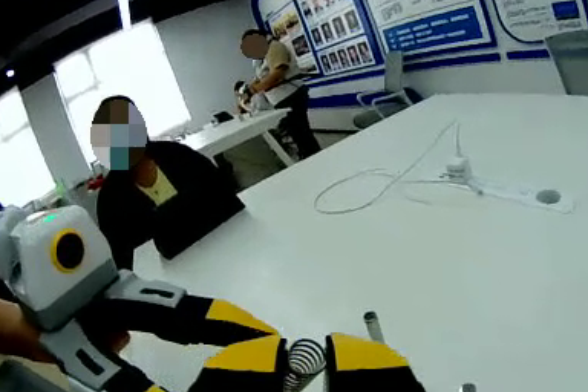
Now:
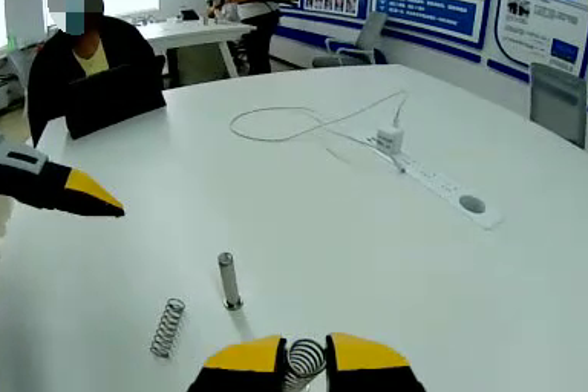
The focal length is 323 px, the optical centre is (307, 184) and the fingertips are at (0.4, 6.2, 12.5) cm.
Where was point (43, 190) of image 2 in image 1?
[184, 325]
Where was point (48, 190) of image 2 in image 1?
[189, 324]
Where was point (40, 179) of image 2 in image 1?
[179, 313]
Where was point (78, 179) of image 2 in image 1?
[220, 309]
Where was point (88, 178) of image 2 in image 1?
[229, 306]
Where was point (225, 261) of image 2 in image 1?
[370, 318]
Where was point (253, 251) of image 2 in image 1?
[389, 308]
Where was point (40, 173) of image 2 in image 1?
[177, 306]
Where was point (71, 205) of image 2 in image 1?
[215, 338]
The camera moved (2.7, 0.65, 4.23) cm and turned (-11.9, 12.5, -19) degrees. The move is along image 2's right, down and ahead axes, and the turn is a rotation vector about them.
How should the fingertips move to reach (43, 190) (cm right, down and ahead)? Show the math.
In image 1: (184, 325)
Lens distortion: too large to triangulate
Estimated depth ≈ 16.3 cm
Right of the camera ≈ -17.7 cm
Down from the camera ≈ 0.4 cm
From the fingertips = (right, down, depth) − fingertips = (-17.7, 0.4, 16.3) − (0.4, 6.2, 12.5) = (-18.1, -5.8, 3.8) cm
Would the fingertips close on that exact spot? no
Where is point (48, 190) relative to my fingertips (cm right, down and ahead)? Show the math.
In image 1: (189, 324)
Lens distortion: too large to triangulate
Estimated depth ≈ 16.5 cm
Right of the camera ≈ -17.4 cm
Down from the camera ≈ 0.4 cm
From the fingertips = (right, down, depth) − fingertips = (-17.4, 0.4, 16.5) − (0.4, 6.2, 12.5) = (-17.8, -5.8, 4.0) cm
Would the fingertips close on that exact spot? no
